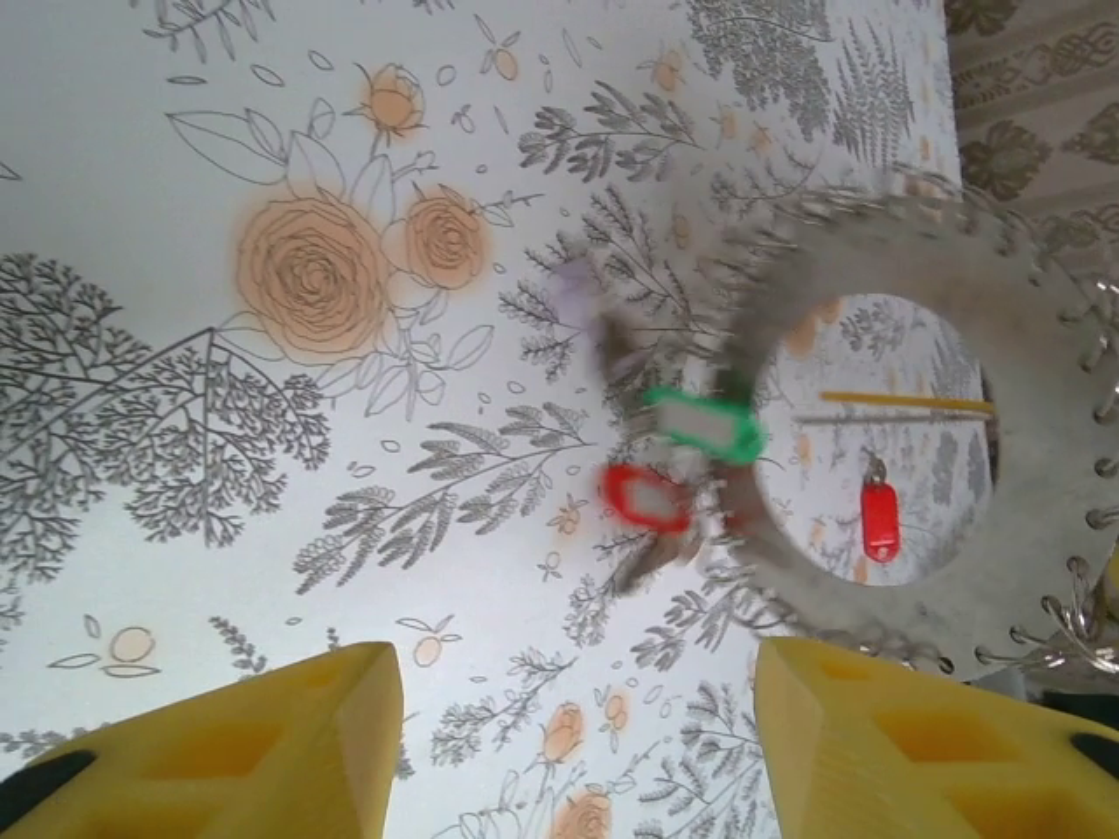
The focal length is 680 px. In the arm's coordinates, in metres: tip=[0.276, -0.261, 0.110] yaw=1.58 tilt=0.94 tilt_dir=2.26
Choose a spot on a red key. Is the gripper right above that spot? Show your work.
Red key: pixel (647, 499)
Spot straight below the gripper: (282, 591)
Offset right in the image ≈ 0.127 m
Offset up in the image ≈ 0.018 m
Image right, in the arm's axes = (cos(yaw), sin(yaw)) = (cos(1.58), sin(1.58)) = (-0.009, 1.000)
Image up, in the arm's axes = (-sin(yaw), cos(yaw)) = (-1.000, -0.009)
Move = offset right × image right + offset up × image up = 0.127 × (-0.009, 1.000) + 0.018 × (-1.000, -0.009) = (-0.019, 0.127) m
New position = tip + move = (0.276, -0.261) + (-0.019, 0.127) = (0.257, -0.134) m
Distance to move = √((-0.019)² + 0.127²) = 0.128 m
Lined up (within 0.02 m)? 0.128 ≥ 0.02, so no
